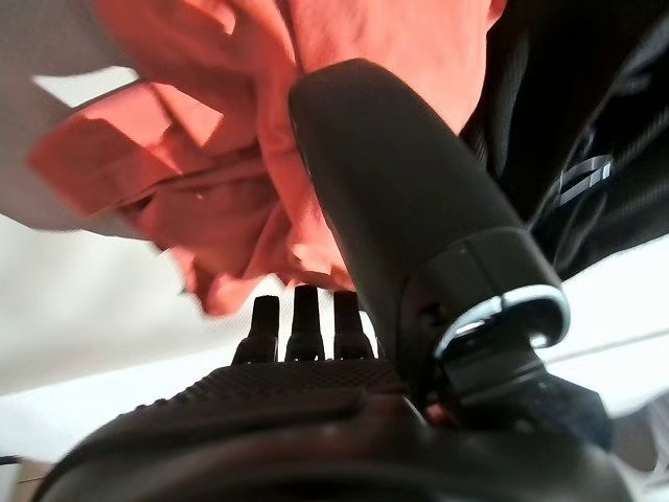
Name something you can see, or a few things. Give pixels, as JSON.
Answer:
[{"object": "orange-red cloth", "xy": [208, 157]}]

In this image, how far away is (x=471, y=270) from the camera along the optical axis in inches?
2.02

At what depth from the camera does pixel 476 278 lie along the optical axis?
5.1 cm
